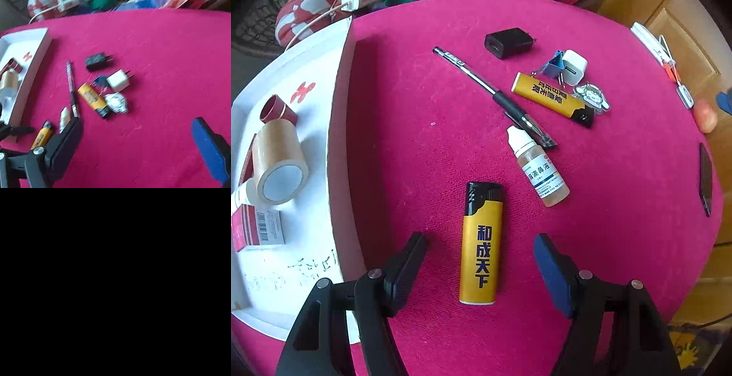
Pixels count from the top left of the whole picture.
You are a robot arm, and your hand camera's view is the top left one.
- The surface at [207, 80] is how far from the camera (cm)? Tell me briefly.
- The surface at [207, 80] appears at a camera distance of 24.5 cm.
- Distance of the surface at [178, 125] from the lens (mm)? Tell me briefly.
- The estimated depth of the surface at [178, 125] from the camera is 230 mm.
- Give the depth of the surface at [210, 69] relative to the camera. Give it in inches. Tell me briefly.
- Along the camera's viewing axis, the surface at [210, 69] is 9.9 in out.
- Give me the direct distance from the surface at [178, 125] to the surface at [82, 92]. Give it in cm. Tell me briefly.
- Going straight from the surface at [178, 125] to the surface at [82, 92] covers 17.9 cm.
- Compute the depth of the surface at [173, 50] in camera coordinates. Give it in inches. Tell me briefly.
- The surface at [173, 50] is at a depth of 11.3 in.
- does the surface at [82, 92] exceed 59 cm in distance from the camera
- no
